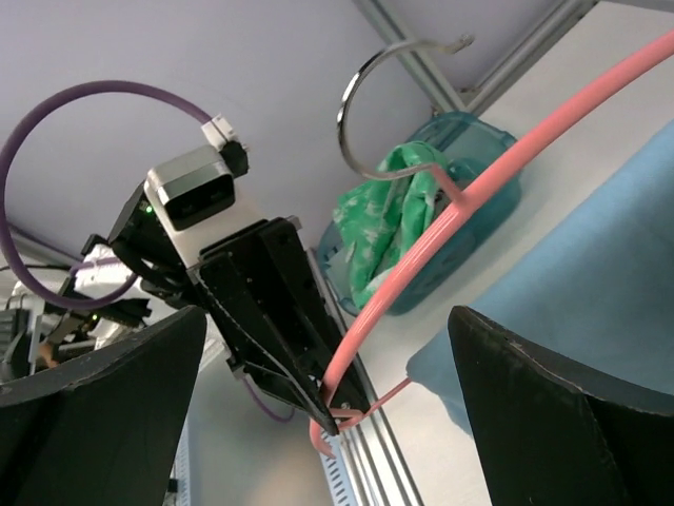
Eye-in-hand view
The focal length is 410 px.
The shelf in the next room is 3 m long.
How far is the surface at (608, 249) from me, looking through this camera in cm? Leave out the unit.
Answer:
23.7
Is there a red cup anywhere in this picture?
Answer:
No, there isn't one.
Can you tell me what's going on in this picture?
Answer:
A robot arm with a purple cable grips a pink clothes hanger with a silver hook, near a blue cloth on a white surface and a teal basket with green and white fabric in it.
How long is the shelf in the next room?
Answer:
3 m
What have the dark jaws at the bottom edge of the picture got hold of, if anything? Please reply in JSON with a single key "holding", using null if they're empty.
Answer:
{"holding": null}
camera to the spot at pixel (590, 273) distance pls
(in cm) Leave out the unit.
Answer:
24.4
